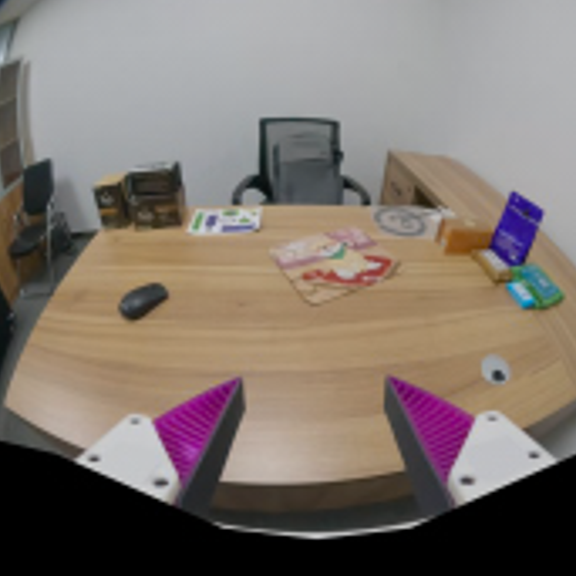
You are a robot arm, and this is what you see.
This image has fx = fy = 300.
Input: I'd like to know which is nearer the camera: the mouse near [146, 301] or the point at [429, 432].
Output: the point at [429, 432]
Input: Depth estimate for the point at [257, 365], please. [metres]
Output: 0.451m
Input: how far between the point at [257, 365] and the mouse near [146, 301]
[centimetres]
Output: 24.7cm
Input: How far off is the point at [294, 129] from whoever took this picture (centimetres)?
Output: 136.8cm
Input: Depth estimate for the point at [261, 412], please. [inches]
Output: 15.4in
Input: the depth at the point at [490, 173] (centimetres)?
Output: 120.2cm
